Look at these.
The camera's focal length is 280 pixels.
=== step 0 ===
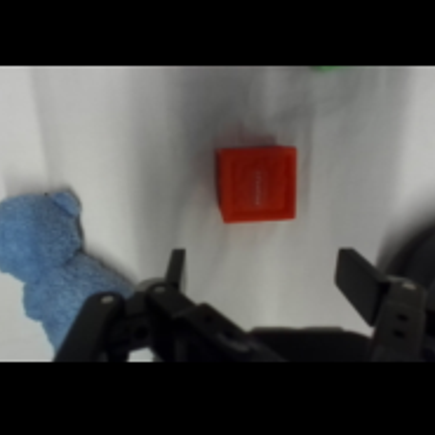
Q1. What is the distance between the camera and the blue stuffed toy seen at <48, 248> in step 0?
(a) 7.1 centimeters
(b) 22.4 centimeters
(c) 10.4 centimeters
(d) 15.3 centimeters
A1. b

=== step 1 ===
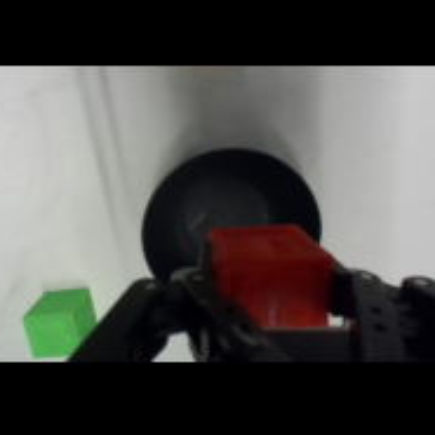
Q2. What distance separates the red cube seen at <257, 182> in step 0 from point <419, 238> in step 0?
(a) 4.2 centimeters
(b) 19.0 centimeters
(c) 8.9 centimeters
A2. b

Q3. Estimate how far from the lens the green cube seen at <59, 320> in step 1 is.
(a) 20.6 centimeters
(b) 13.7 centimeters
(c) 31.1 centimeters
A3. c

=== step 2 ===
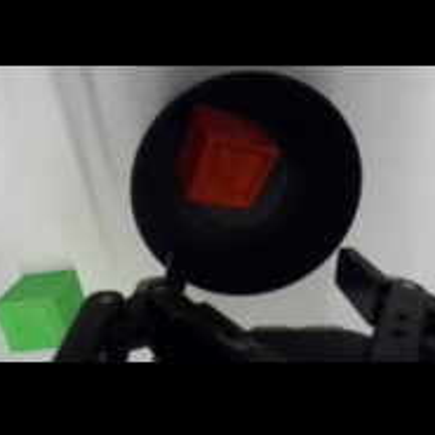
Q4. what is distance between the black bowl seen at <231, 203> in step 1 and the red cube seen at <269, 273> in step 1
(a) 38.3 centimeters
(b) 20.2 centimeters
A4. b

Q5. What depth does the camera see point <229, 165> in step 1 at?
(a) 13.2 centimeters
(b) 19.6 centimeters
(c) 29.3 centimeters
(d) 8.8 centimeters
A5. c

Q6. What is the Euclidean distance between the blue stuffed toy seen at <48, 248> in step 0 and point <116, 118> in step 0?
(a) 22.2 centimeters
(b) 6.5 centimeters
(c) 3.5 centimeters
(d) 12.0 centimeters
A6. d

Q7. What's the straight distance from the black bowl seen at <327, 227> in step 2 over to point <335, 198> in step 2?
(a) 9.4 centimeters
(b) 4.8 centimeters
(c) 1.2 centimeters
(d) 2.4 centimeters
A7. d

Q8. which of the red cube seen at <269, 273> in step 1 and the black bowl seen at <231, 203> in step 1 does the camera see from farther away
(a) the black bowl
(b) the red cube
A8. a

